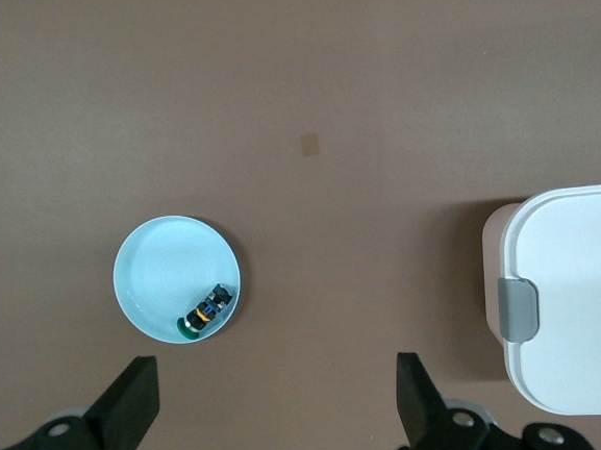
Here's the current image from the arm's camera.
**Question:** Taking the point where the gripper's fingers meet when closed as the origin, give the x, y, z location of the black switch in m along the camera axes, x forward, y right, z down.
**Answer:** [0.386, -0.124, 0.076]

